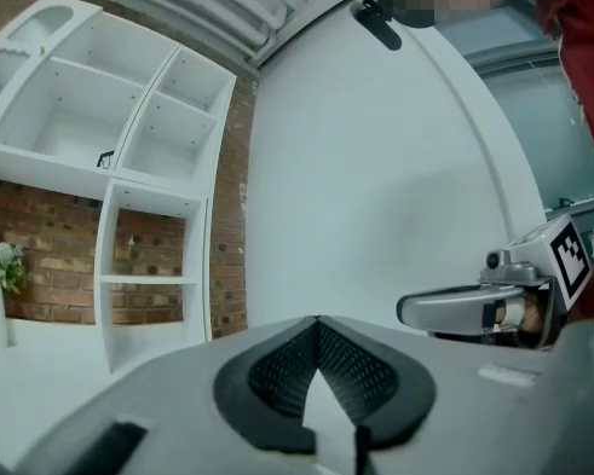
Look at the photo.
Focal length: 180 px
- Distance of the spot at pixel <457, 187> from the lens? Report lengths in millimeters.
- It's about 366 millimeters away.
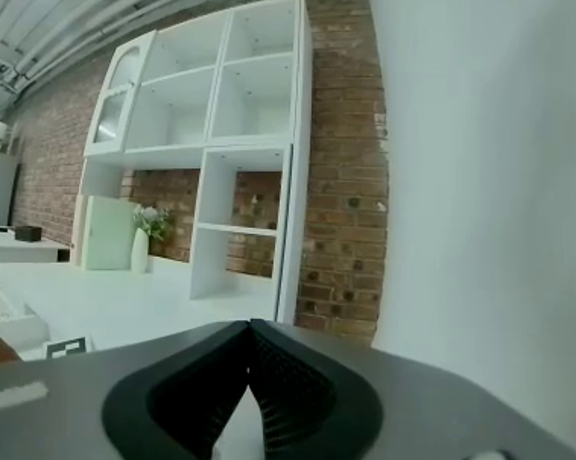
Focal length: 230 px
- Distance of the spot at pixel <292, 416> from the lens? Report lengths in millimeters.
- It's about 78 millimeters away.
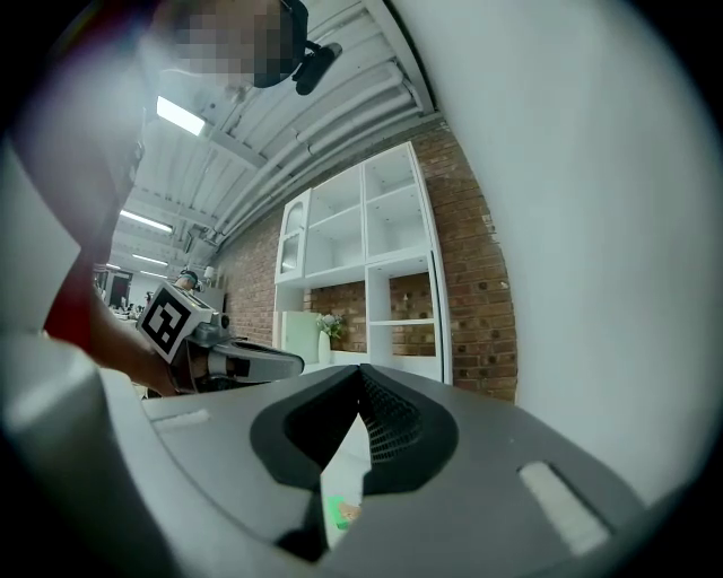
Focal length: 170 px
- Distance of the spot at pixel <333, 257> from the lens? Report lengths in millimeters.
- It's about 1171 millimeters away.
